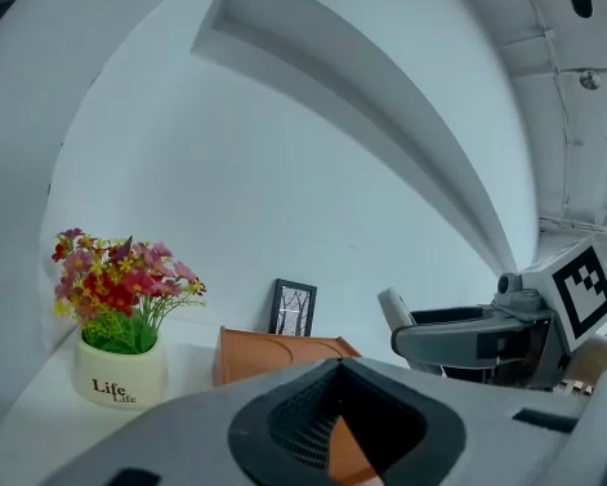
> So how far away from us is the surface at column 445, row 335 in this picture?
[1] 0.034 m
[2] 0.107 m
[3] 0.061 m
2
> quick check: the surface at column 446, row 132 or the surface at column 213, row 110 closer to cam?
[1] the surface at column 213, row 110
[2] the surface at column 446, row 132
1
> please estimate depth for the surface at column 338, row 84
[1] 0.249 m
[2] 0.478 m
2
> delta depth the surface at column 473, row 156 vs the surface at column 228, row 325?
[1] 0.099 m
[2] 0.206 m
1
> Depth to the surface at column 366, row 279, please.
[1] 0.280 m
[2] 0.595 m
2
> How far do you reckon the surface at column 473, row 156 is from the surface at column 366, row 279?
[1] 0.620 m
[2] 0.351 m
1
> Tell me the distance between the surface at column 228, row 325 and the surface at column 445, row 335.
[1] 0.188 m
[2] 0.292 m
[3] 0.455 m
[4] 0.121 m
3
